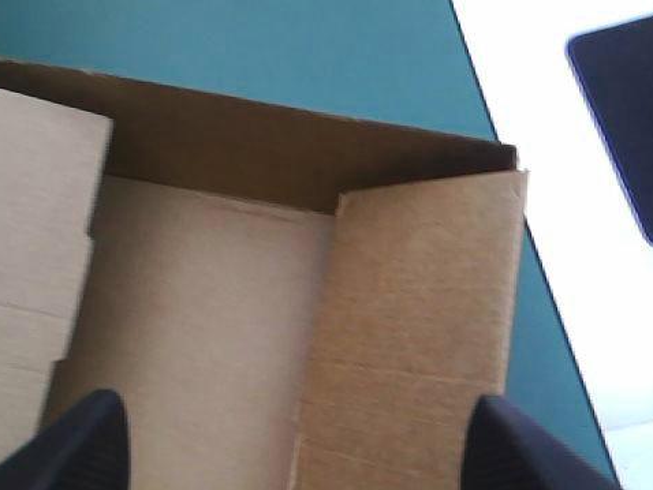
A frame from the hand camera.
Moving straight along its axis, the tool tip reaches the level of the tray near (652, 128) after 13.5 inches.
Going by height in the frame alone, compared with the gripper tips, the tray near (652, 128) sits higher.
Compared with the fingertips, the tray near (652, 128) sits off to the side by 9.2 inches right.
